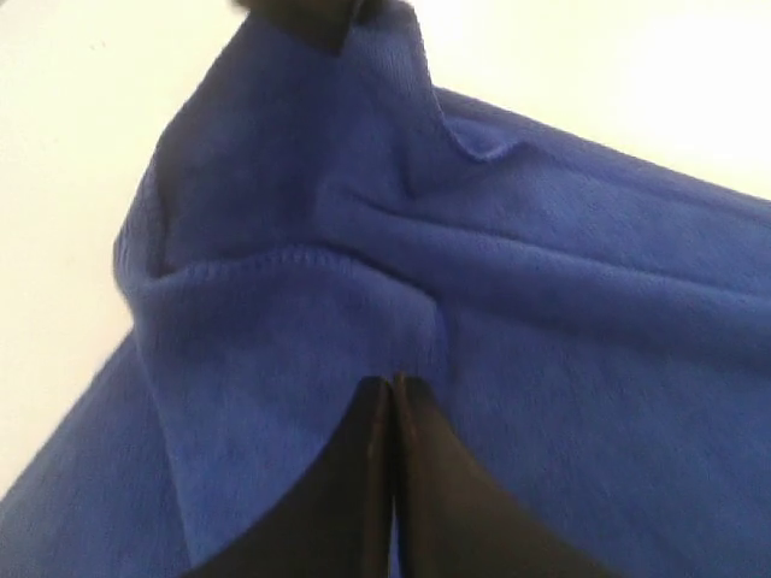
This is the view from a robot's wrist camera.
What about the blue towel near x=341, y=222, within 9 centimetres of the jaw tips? no
